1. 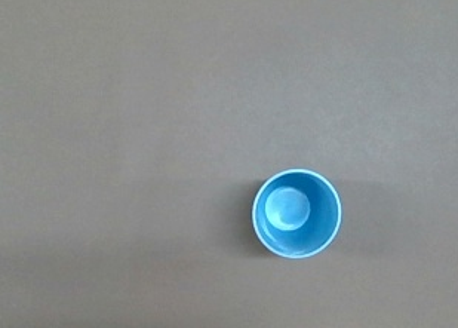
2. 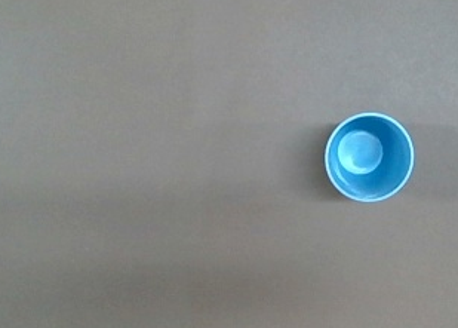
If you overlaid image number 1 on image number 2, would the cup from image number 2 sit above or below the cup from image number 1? above
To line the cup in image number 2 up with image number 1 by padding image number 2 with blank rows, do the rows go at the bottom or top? top
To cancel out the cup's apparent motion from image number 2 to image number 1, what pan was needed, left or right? left
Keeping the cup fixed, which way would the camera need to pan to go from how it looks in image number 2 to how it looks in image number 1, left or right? right
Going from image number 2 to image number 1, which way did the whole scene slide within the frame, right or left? left
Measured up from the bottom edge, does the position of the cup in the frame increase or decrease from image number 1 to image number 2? increase
